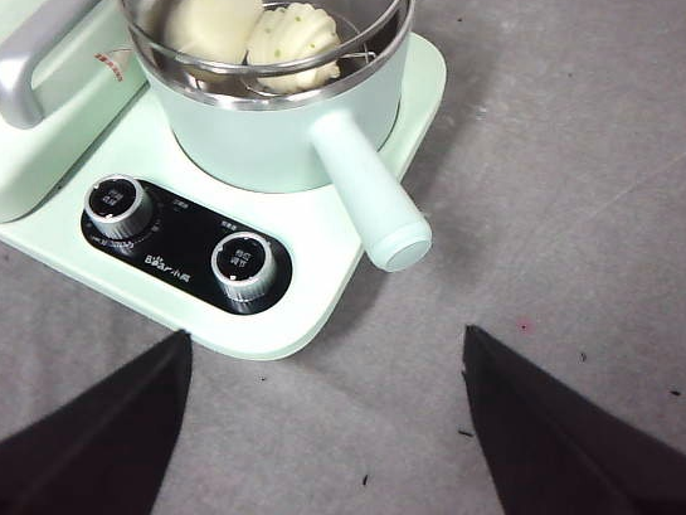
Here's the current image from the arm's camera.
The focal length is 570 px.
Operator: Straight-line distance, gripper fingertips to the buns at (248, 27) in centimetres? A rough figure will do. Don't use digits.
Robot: twenty-five centimetres
